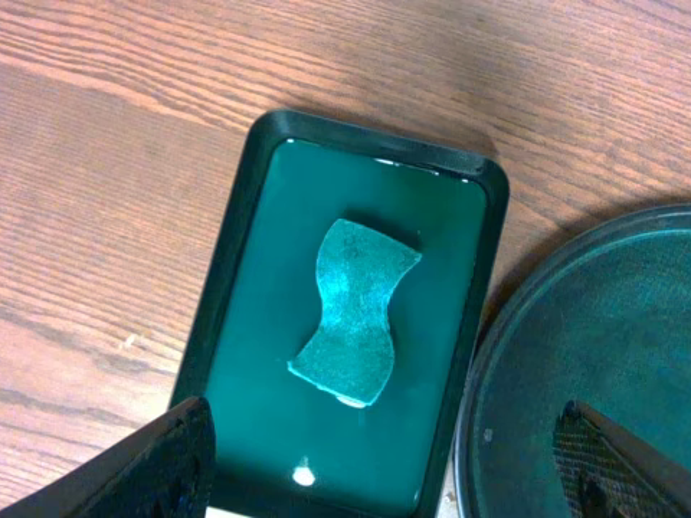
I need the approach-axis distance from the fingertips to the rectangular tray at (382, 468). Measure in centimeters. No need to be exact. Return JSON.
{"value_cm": 17}

